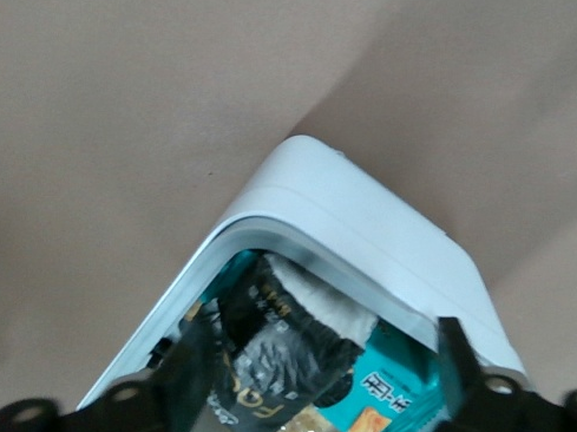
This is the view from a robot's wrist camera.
**Question:** Camera view: the teal packet at pixel (x=388, y=399) left or right of the gripper?
**Answer:** right

**Question:** How much farther forward along the gripper's pointing direction is the teal packet at pixel (x=388, y=399) than the fingertips?
**Answer:** 1.8 centimetres

